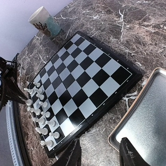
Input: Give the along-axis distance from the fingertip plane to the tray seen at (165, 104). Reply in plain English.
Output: In the pointing direction, the distance still to close between the jaws and the tray seen at (165, 104) is 9.2 centimeters.
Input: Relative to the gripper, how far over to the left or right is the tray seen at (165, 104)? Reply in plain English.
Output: The horizontal offset in the image from the tool tip to the tray seen at (165, 104) is 11.6 centimeters to the right.
